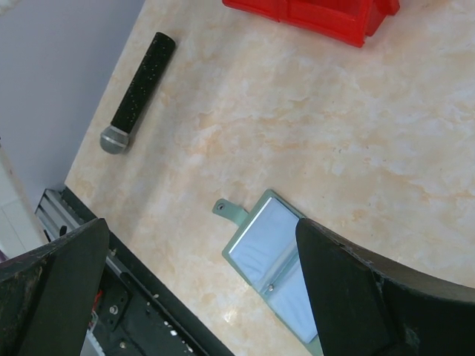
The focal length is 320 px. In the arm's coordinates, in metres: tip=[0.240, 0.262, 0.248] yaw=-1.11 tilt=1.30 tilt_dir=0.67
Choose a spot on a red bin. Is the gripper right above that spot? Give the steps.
Red bin: pixel (344, 18)
Where the gripper would land: (343, 266)
Error right in the image ≈ 0.052 m
Error up in the image ≈ 0.248 m
Image right, in the arm's axes = (cos(yaw), sin(yaw)) = (cos(-1.11), sin(-1.11)) = (0.445, -0.896)
Image up, in the arm's axes = (-sin(yaw), cos(yaw)) = (0.896, 0.445)
Move = error right * image right + error up * image up = 0.052 * (0.445, -0.896) + 0.248 * (0.896, 0.445) = (0.245, 0.064) m
New position = tip + move = (0.240, 0.262) + (0.245, 0.064) = (0.485, 0.326) m
Length of the move = sqrt(0.245^2 + 0.064^2) = 0.253 m
Lined up (within 0.02 m)? 0.253 >= 0.02, so no
